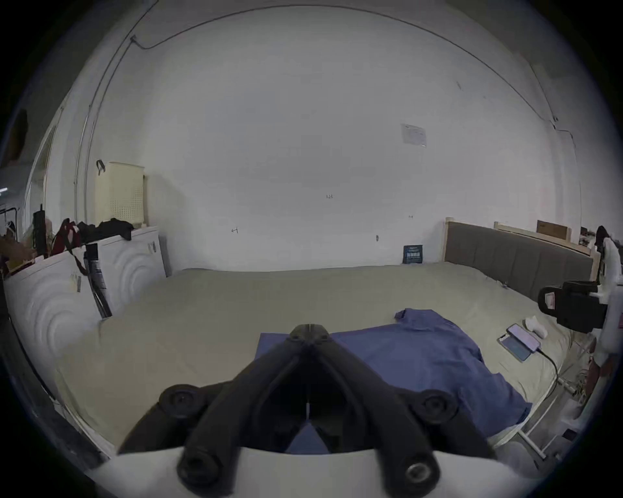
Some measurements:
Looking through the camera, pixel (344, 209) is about 46.6 in away.
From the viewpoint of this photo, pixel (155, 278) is 38.2 in away.
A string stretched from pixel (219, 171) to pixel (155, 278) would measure 34.4 in.
